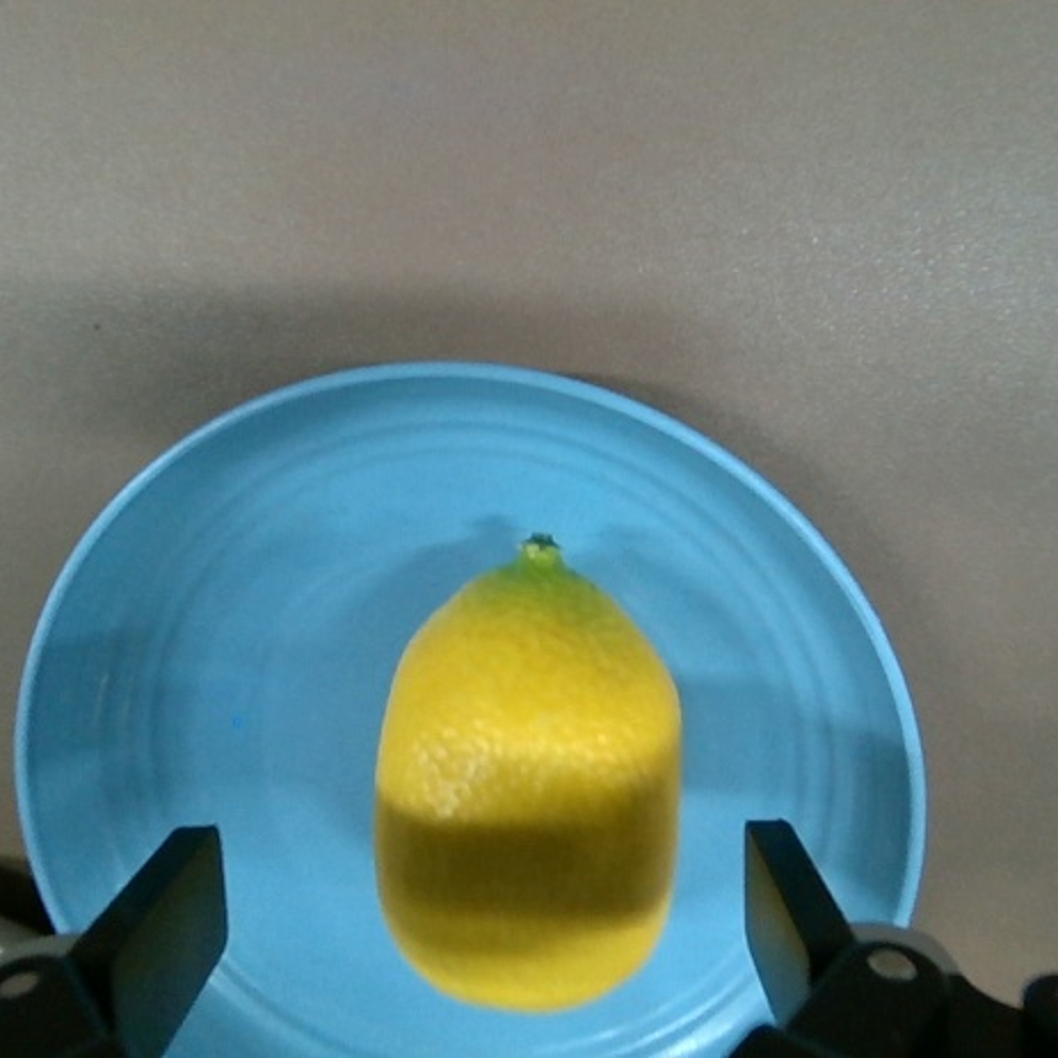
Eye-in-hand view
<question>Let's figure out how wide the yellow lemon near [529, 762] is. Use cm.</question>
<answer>approximately 5.6 centimeters</answer>
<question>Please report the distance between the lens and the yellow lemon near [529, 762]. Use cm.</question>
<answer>approximately 14.9 centimeters</answer>
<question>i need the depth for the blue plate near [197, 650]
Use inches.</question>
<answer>approximately 7.9 inches</answer>
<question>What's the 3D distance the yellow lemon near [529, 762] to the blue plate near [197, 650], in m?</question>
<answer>approximately 0.093 meters</answer>
